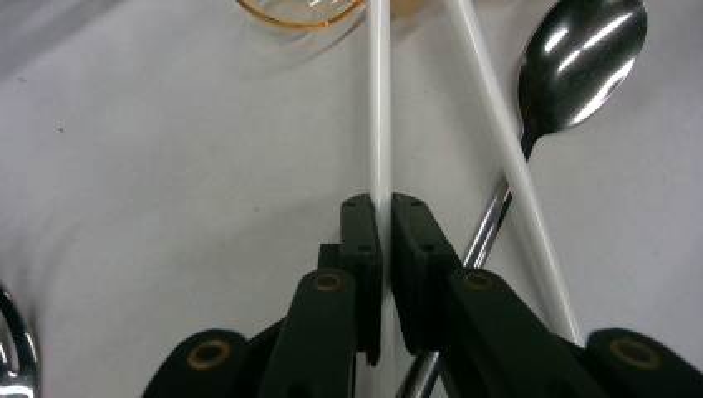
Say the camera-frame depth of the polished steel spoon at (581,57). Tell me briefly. 11.2 cm from the camera.
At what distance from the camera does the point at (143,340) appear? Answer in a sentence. It's 9.9 cm away.
